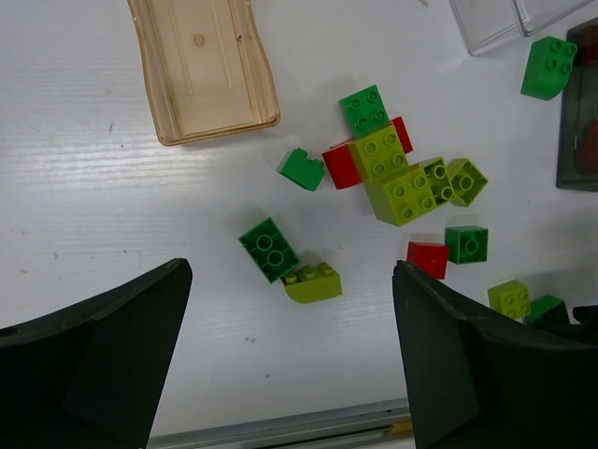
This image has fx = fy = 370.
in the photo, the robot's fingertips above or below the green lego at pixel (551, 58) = below
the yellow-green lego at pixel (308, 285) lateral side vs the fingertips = right
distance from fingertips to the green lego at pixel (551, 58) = 33.8 cm
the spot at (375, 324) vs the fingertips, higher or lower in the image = lower
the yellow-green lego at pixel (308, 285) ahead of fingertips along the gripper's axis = 7.4 cm
